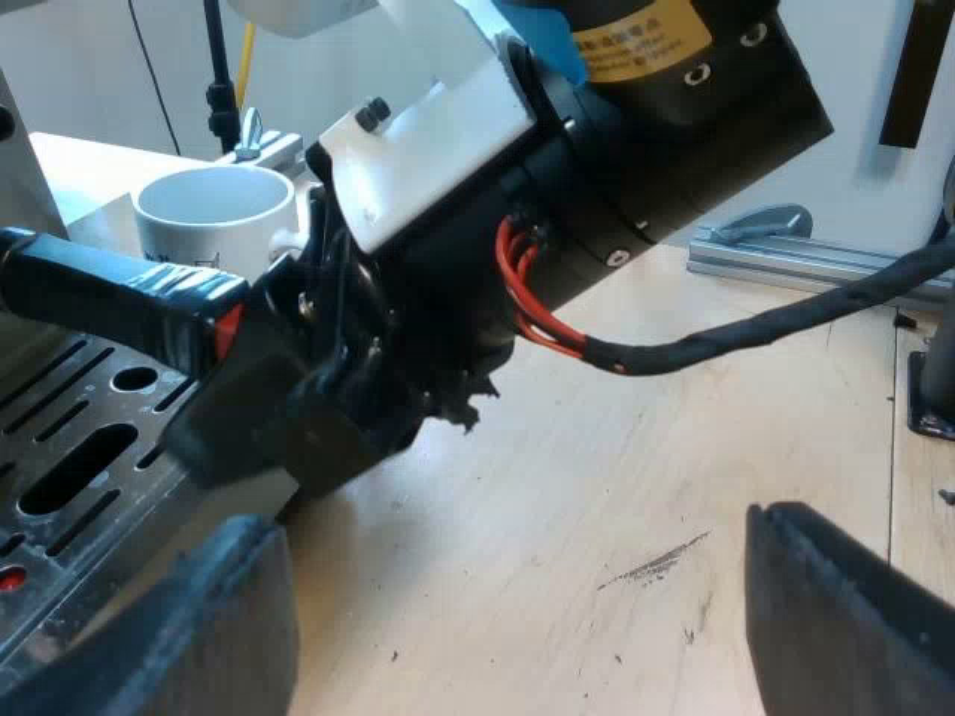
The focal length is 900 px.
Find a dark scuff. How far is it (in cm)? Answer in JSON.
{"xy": [657, 564], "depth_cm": 39.0}
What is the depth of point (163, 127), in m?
1.29
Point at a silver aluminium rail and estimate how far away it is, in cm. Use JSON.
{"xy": [806, 254], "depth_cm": 59.3}
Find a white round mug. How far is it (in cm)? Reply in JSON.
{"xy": [217, 209], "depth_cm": 50.3}
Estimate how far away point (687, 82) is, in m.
0.18
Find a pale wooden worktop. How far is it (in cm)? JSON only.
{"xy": [627, 448], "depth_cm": 45.5}
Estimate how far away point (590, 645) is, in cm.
35.4
